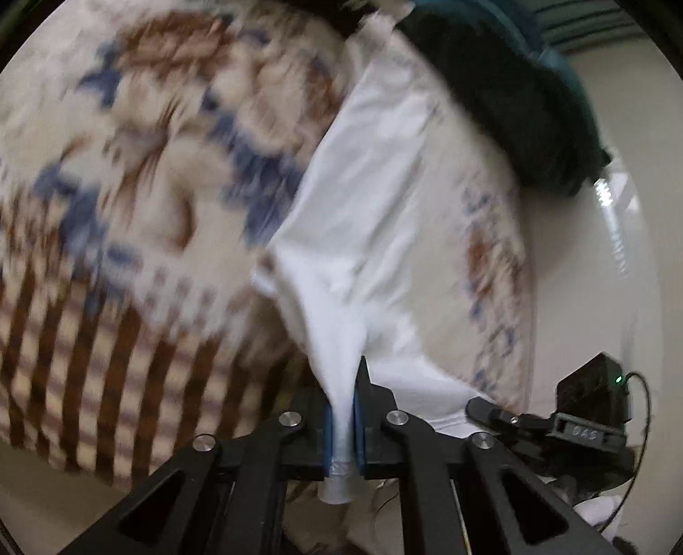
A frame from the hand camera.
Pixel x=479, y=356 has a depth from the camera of 40.0 centimeters.
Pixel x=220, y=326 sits 16.4 centimeters from the camera.
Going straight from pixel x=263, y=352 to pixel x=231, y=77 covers 24.1 centimeters.
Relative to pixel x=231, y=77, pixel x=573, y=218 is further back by 46.9 centimeters.
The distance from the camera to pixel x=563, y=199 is 69.9 centimeters.
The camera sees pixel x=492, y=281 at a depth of 46.9 centimeters.
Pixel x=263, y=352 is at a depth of 17.9 centimeters.
